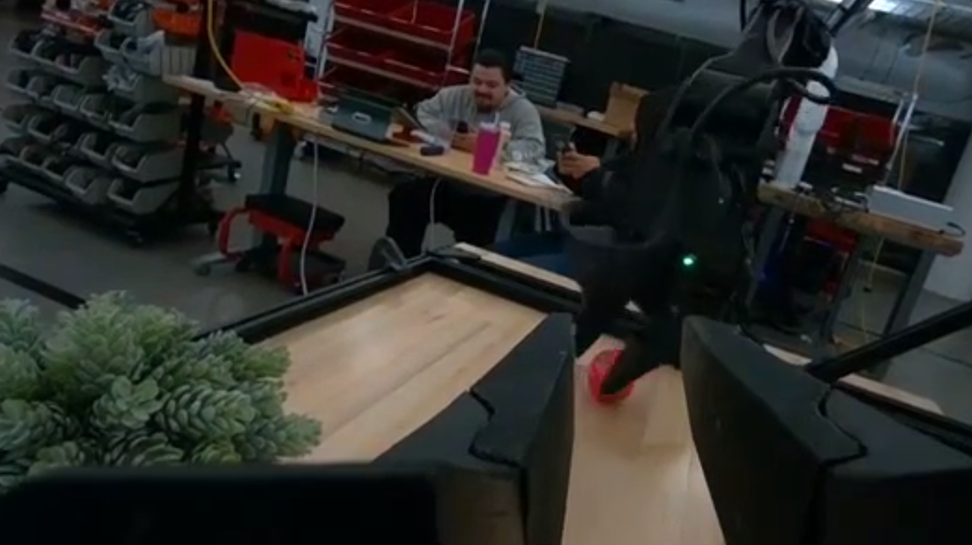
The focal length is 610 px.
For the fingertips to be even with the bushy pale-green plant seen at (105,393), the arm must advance 95 millimeters.
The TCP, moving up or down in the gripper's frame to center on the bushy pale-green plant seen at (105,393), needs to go 75 millimeters down.
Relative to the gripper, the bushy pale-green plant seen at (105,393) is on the left.
